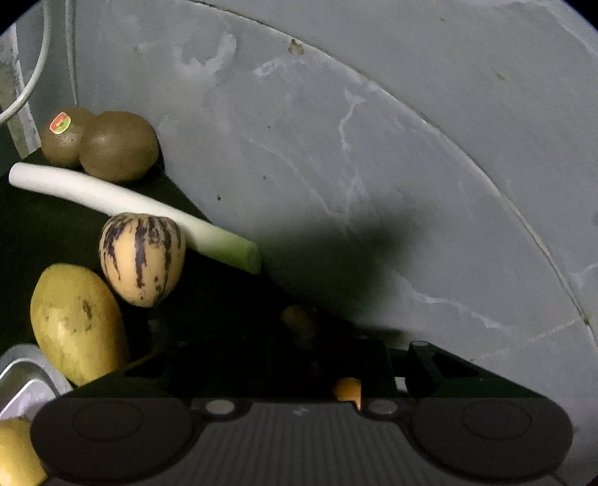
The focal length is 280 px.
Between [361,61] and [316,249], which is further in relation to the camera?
[316,249]

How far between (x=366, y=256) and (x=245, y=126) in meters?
0.082

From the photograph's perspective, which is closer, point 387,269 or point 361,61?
point 361,61

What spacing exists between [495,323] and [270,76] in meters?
0.135

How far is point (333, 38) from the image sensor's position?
0.224 ft

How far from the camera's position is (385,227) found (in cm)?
10.5

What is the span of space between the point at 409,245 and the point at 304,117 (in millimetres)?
64

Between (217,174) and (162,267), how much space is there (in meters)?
0.066

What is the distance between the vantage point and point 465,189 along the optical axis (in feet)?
0.245

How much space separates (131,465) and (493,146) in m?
0.115

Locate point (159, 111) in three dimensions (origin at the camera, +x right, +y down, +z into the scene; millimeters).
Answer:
(-101, -104, 156)

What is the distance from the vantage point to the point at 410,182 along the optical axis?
0.086 meters

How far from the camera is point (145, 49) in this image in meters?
0.123

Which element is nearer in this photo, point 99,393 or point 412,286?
point 99,393

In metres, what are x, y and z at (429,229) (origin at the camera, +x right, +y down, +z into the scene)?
(0.045, -0.011, 0.092)

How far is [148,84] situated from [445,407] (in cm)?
23.2

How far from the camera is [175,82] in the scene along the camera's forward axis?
12.7 cm

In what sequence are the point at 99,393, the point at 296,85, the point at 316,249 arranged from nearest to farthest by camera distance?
the point at 99,393 → the point at 296,85 → the point at 316,249

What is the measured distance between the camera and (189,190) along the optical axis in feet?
0.627

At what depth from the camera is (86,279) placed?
0.332 ft

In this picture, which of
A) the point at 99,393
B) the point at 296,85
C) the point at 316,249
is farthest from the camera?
the point at 316,249

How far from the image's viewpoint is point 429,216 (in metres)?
0.089

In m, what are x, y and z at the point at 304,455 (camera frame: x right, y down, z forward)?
(0.000, 0.037, 0.043)
